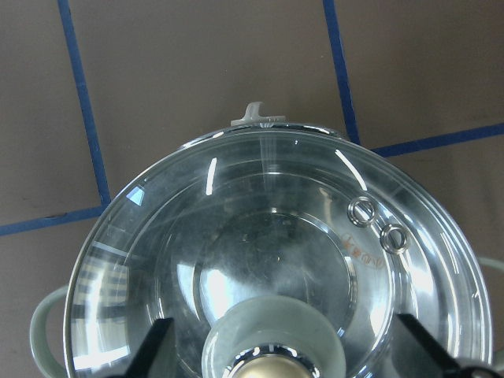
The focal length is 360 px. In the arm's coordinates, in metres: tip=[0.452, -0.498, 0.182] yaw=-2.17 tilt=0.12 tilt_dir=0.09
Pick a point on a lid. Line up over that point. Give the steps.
Lid: at (261, 209)
Where the gripper would land: (281, 311)
Error right in the image: about -0.016 m
Error up in the image: about 0.043 m
Image right, in the arm's axes = (cos(yaw), sin(yaw)) = (cos(-2.17), sin(-2.17)) = (-0.564, -0.826)
Image up, in the arm's axes = (-sin(yaw), cos(yaw)) = (0.826, -0.564)
Move = error right * image right + error up * image up = -0.016 * (-0.564, -0.826) + 0.043 * (0.826, -0.564) = (0.045, -0.011) m
Target = tip + move = (0.452, -0.498) + (0.045, -0.011) = (0.497, -0.509) m
Length of the move = sqrt(0.045^2 + (-0.011)^2) = 0.046 m
Lined up to begin with (within 0.02 m)? 0.046 >= 0.02, so no
